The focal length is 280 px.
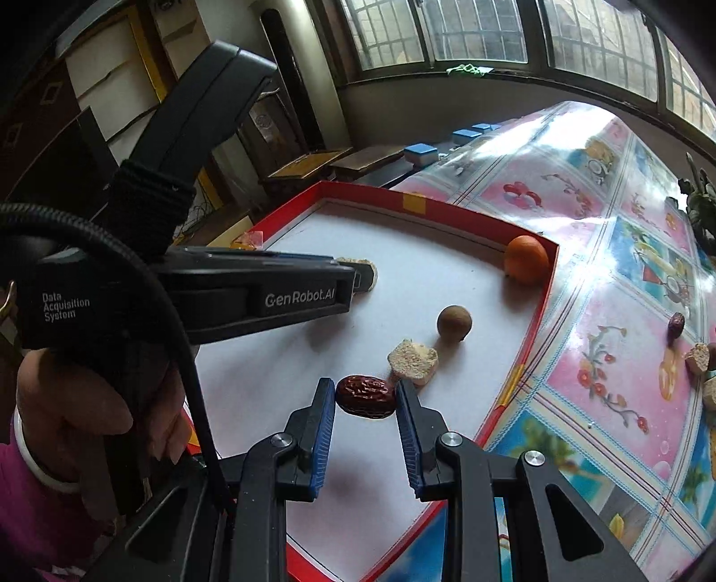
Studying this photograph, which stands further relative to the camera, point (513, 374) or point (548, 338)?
point (548, 338)

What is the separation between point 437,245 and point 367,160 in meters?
1.192

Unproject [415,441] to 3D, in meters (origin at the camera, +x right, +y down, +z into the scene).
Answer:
(0.017, 0.039, 0.080)

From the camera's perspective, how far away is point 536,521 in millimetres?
42

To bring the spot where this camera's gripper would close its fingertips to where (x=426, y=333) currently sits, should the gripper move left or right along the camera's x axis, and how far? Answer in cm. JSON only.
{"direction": "right", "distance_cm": 4.1}

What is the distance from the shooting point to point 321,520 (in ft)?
0.389

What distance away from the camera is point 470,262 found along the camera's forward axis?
205mm

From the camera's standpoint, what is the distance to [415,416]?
0.092 metres

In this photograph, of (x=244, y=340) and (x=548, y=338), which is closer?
(x=548, y=338)

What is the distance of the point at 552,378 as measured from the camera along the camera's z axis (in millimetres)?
138

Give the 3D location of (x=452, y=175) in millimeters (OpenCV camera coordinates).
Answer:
(105, -164, 273)

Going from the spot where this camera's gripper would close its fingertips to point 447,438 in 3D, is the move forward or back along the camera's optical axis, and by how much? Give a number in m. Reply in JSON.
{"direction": "back", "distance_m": 0.053}

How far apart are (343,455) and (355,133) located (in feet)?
6.767

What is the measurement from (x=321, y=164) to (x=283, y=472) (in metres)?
1.491

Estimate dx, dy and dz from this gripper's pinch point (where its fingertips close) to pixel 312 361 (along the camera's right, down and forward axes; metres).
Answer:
(-0.033, -0.008, 0.049)

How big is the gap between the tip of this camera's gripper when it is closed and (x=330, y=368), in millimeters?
47

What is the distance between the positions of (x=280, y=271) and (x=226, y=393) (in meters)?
0.143

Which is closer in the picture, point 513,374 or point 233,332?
point 233,332

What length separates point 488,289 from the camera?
0.608 ft

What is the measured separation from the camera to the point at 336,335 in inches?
7.35

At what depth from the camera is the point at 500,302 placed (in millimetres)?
177

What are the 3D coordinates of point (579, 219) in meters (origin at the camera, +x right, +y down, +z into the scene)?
(0.241, -0.109, 0.218)

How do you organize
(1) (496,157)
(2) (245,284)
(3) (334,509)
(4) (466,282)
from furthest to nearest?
(1) (496,157) → (4) (466,282) → (3) (334,509) → (2) (245,284)

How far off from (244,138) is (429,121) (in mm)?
1062

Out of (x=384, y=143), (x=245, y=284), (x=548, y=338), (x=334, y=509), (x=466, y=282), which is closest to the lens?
(x=245, y=284)

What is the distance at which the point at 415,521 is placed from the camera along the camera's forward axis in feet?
0.354

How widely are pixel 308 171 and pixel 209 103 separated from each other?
1404mm
